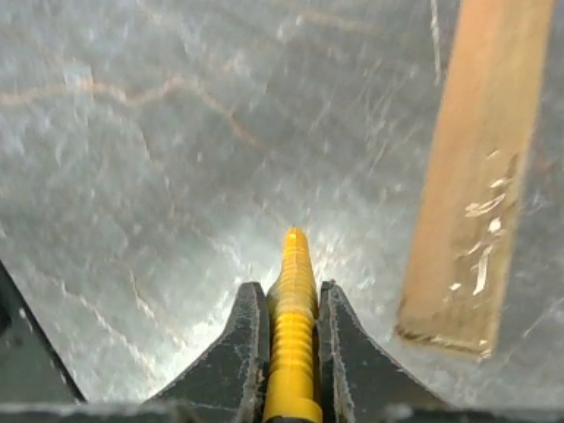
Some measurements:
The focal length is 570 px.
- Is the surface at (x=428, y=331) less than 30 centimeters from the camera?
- yes
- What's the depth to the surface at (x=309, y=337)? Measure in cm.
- The camera is 11.5 centimeters from the surface at (x=309, y=337).
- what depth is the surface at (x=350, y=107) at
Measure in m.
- The camera is 0.355 meters from the surface at (x=350, y=107).
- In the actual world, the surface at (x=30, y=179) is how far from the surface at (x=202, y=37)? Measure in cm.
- Roughly 15.4 centimeters.
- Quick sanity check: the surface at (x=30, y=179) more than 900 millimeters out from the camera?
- no
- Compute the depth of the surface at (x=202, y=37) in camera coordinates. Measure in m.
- Looks like 0.396 meters.
